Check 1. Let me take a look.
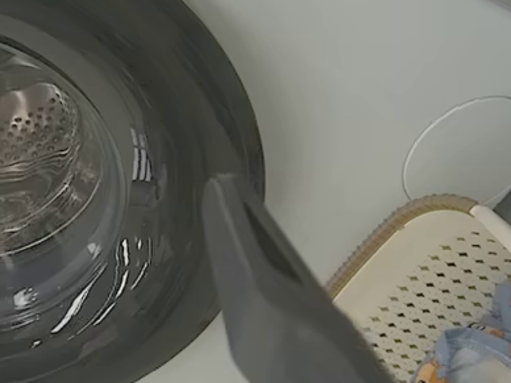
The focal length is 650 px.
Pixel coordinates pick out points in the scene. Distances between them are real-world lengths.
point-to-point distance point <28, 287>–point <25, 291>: 0.4 centimeters.
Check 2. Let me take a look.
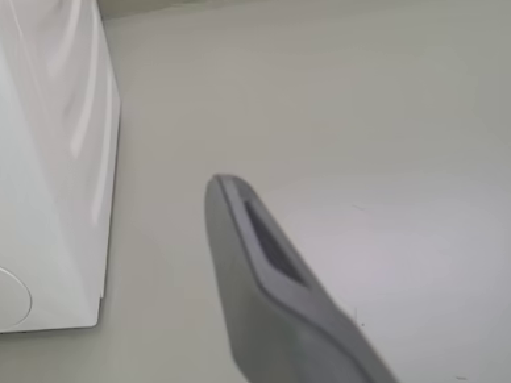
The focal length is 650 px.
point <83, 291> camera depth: 59.5 centimeters.
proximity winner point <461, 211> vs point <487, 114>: Point <461, 211>.
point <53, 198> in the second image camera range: 52.0 centimeters.
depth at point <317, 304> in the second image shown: 9.3 centimeters.
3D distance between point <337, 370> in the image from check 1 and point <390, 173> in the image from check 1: 50.1 centimeters.
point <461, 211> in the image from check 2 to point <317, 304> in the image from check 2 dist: 67.6 centimeters.
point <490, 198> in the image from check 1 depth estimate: 61.4 centimeters.
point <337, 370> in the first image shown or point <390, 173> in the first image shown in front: Point <337, 370> in the first image shown.
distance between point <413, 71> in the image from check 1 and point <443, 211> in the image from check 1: 10.0 centimeters.
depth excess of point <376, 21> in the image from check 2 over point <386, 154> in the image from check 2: 24.3 centimeters.
